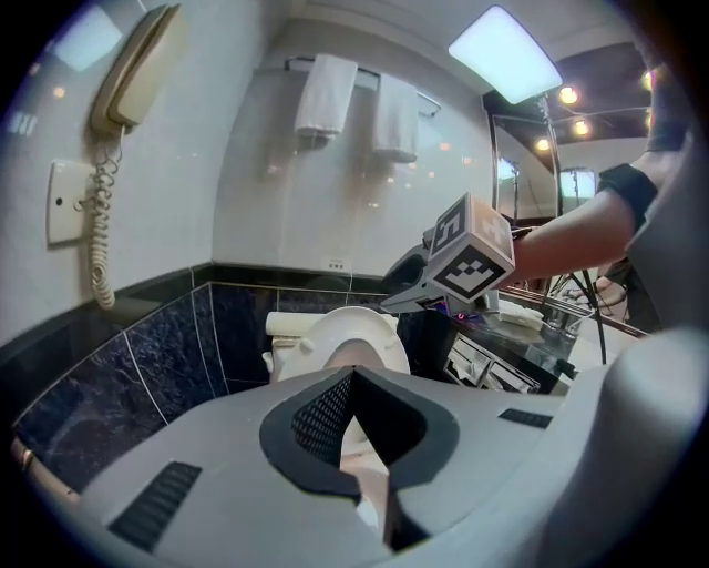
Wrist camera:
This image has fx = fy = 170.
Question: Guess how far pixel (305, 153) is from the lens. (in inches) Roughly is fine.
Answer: 17 in

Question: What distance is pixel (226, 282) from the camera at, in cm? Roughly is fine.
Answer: 46 cm

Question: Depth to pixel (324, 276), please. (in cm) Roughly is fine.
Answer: 54 cm

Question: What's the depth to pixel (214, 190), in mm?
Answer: 382 mm

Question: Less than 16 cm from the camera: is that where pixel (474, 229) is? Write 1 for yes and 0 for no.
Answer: 1

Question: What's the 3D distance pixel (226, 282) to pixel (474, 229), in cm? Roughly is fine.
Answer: 61 cm

